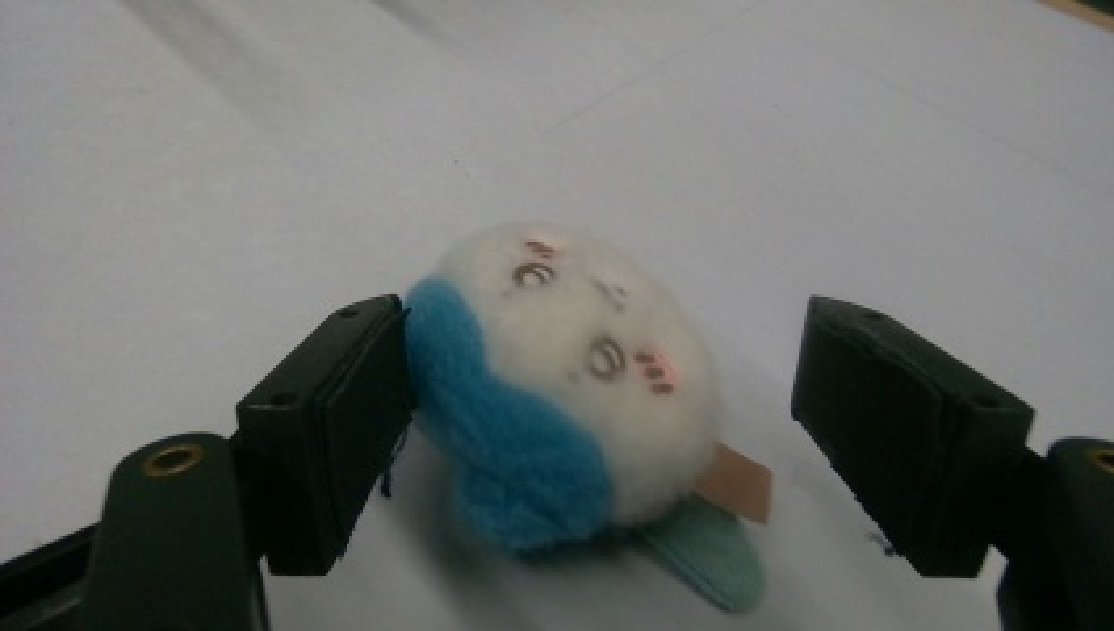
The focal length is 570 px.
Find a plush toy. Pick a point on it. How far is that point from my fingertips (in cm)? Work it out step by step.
Where the fingertips would meet: pixel (601, 348), depth ≈ 11.2 cm
Plush toy: pixel (563, 372), depth ≈ 9.7 cm
Forward = object depth - fingertip depth = 9.7 - 11.2 = -1.5 cm
Right of the fingertips ≈ -0.8 cm
Down from the fingertips ≈ 0.3 cm
Total distance = sqrt(forward^2 + right^2 + down^2) = sqrt((-1.5)^2 + (-0.8)^2 + 0.3^2) = 1.7 cm
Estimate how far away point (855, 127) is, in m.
0.207
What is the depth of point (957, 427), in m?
0.067
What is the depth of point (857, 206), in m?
0.183
